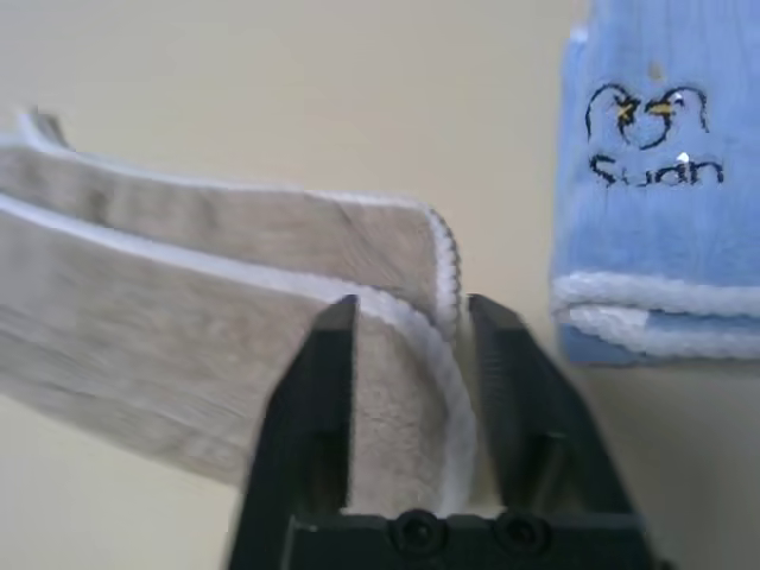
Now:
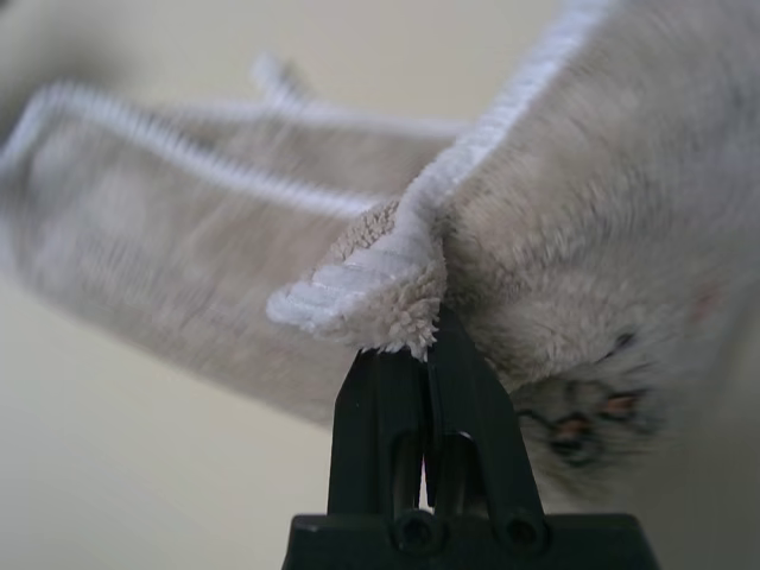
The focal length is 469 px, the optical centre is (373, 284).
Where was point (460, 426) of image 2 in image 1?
on the gripper
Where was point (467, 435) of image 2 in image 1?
on the gripper
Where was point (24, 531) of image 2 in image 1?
out of view
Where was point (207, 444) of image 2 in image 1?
out of view
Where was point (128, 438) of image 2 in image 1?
out of view
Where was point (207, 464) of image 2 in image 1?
out of view
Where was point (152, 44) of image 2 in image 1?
out of view
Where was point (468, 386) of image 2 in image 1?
on the gripper
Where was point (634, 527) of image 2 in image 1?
on the gripper
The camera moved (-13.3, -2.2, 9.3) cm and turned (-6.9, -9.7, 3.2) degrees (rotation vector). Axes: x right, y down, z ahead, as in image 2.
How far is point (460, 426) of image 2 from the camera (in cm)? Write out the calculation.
Match in image 1: it moves with the camera, so can't triangulate
Estimated depth ≈ 8.1 cm
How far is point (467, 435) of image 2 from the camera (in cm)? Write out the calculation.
Match in image 1: it moves with the camera, so can't triangulate
Estimated depth ≈ 8.0 cm
